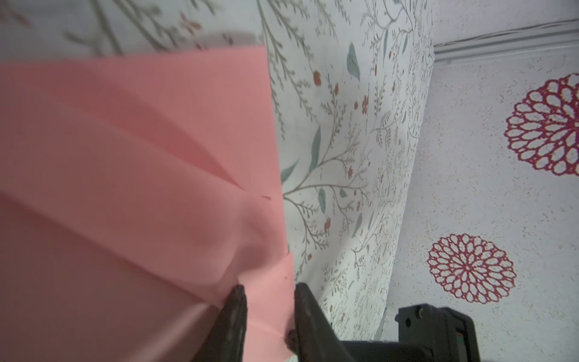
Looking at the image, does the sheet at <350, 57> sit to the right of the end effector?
yes
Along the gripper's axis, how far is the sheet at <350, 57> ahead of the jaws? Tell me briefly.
4.3 inches ahead.
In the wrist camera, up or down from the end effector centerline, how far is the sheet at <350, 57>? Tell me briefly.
Move 3.8 inches up.
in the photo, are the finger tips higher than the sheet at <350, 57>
No.
